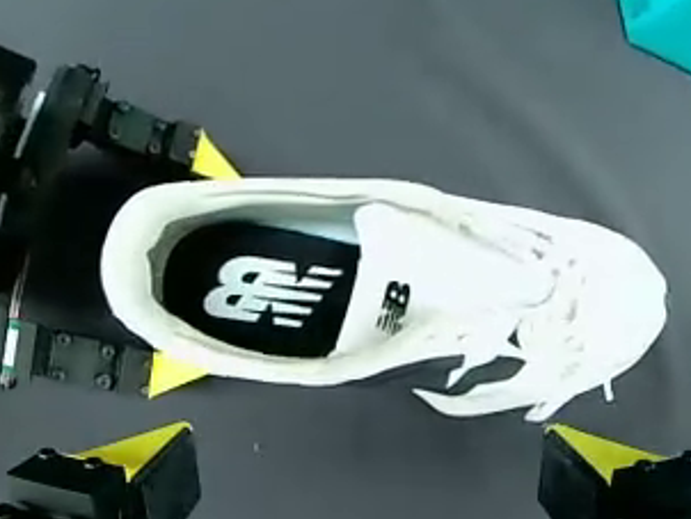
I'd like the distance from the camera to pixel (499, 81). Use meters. Estimated at 0.284 metres.
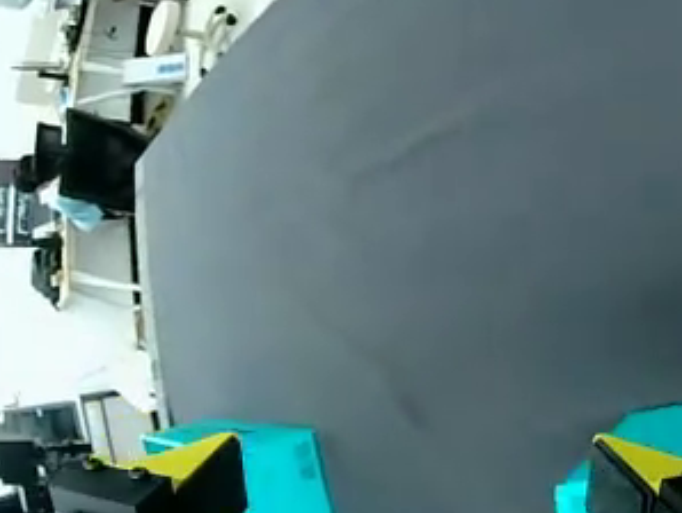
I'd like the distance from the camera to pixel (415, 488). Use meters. Estimated at 0.481 metres.
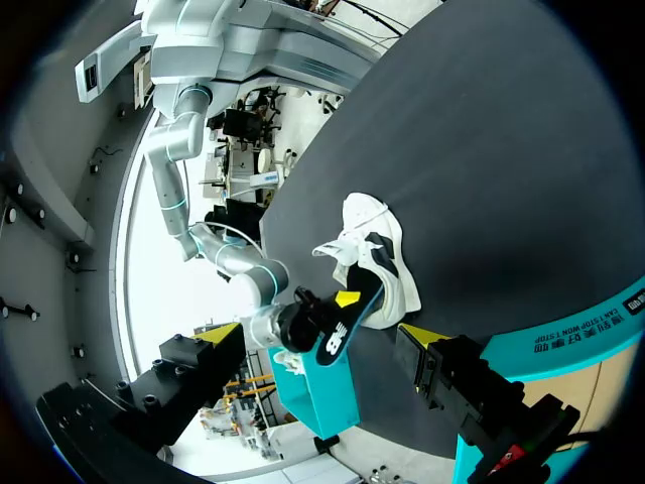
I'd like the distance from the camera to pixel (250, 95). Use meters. Estimated at 2.782 metres.
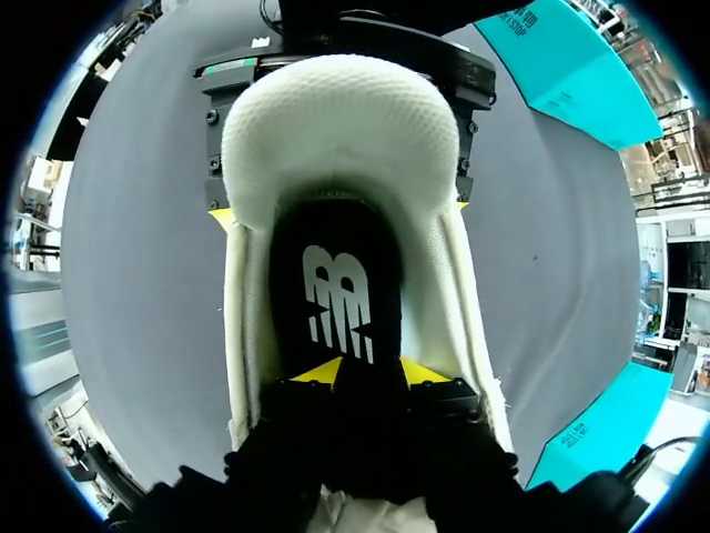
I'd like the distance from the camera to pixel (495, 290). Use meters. Estimated at 0.156 metres.
